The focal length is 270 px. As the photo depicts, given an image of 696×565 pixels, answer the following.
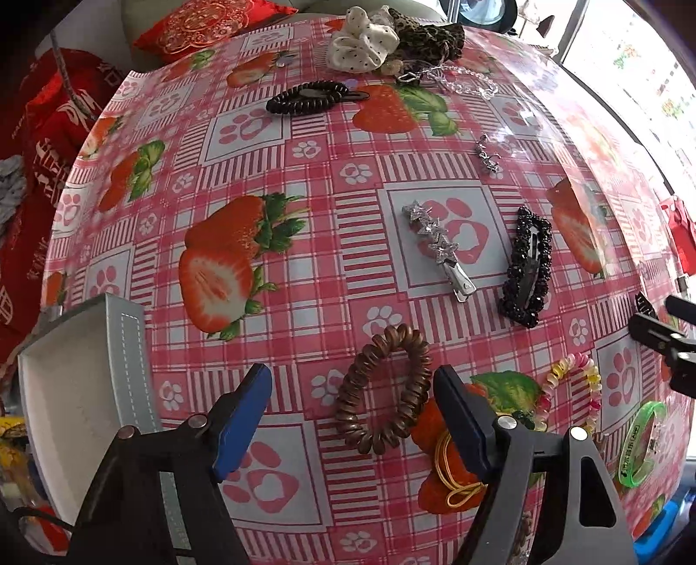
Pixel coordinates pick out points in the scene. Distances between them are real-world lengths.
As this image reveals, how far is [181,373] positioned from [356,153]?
17.6 centimetres

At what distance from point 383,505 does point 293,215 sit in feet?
0.55

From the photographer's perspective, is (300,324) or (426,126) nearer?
(300,324)

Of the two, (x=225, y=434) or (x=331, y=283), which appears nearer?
(x=225, y=434)

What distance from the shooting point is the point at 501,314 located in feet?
0.42

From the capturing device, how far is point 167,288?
141 mm

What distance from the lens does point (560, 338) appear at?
0.413 feet

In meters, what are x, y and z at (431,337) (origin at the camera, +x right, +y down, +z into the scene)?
(0.040, 0.020, 0.130)

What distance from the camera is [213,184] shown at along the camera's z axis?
6.26 inches

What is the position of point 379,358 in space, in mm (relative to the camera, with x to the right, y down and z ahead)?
(13, 27, 116)

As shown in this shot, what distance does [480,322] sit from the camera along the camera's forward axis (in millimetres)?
131

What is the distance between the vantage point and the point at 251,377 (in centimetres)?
9.7

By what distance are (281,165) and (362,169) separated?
5.4 cm

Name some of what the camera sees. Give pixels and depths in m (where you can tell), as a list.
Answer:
- red embroidered cushion (204, 24)
- pink checked tablecloth (330, 183): 0.154 m
- brown coil tie (383, 389)

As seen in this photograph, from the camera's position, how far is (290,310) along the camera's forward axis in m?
0.14

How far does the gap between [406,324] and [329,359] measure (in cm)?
4.1

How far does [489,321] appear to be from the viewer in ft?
0.43

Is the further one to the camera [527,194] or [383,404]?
[527,194]
